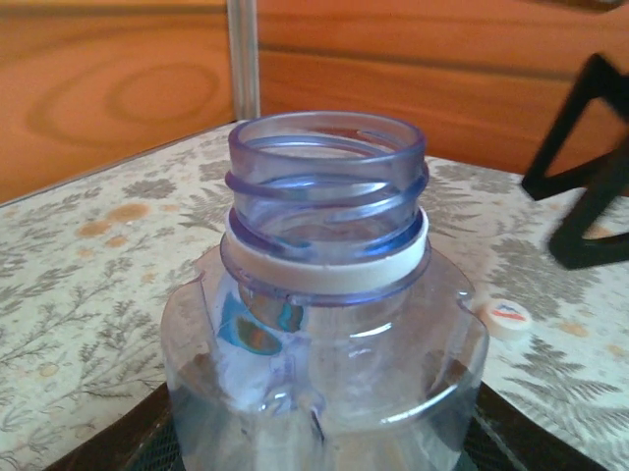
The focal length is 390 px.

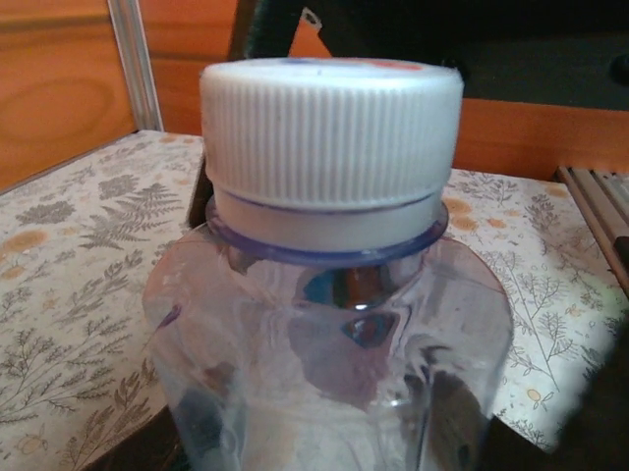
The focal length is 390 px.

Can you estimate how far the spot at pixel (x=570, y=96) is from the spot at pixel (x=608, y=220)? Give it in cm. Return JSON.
{"estimate_cm": 45.8}

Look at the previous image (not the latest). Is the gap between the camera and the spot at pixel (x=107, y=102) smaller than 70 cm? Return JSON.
{"estimate": true}

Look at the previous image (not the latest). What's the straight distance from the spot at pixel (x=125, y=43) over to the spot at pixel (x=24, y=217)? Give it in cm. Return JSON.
{"estimate_cm": 28.3}

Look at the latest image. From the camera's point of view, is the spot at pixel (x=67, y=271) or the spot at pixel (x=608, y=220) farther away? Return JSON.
{"estimate": "spot at pixel (x=608, y=220)"}

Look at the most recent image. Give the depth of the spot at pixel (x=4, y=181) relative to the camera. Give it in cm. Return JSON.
{"estimate_cm": 53.5}

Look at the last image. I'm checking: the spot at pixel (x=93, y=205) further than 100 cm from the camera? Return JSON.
{"estimate": false}

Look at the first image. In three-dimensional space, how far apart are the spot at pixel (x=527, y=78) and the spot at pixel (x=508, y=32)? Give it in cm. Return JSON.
{"estimate_cm": 6.5}

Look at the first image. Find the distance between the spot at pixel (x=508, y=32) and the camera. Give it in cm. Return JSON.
{"estimate_cm": 49.7}

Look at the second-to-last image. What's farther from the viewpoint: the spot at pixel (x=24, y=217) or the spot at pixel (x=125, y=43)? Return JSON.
{"estimate": "spot at pixel (x=125, y=43)"}

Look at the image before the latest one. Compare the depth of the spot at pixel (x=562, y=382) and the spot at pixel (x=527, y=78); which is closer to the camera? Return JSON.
{"estimate": "spot at pixel (x=562, y=382)"}

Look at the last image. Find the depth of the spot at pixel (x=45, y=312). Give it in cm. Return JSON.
{"estimate_cm": 31.2}

